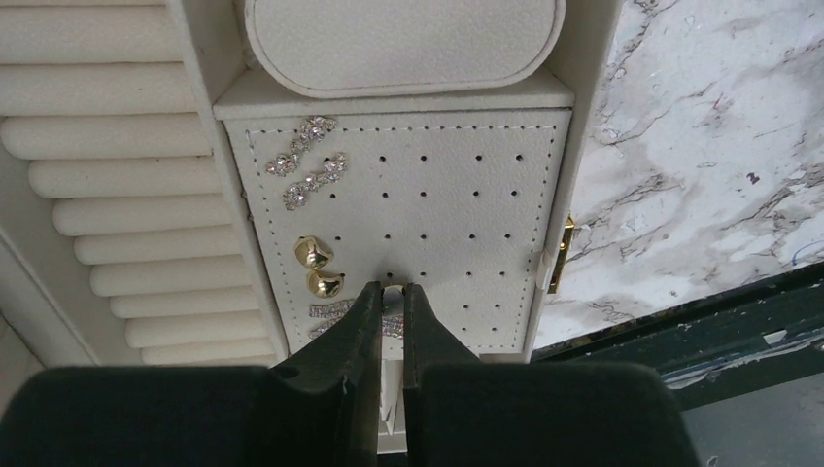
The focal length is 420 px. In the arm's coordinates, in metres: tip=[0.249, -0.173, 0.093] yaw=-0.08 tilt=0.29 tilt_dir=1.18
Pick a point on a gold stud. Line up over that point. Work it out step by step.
Gold stud: pixel (313, 257)
Spot straight below the gripper: (394, 283)
Offset right in the picture ≈ -0.026 m
Offset up in the picture ≈ 0.015 m
Picture right, in the arm's axes = (cos(yaw), sin(yaw)) = (cos(-0.08), sin(-0.08)) = (0.997, -0.080)
Picture up, in the arm's axes = (-sin(yaw), cos(yaw)) = (0.080, 0.997)
Move = offset right × picture right + offset up × picture up = -0.026 × (0.997, -0.080) + 0.015 × (0.080, 0.997) = (-0.025, 0.017) m
New position = tip + move = (0.249, -0.173) + (-0.025, 0.017) = (0.224, -0.156) m
Length of the move = √((-0.025)² + 0.017²) = 0.030 m
Already lined up (within 0.02 m)? 0.030 ≥ 0.02, so no
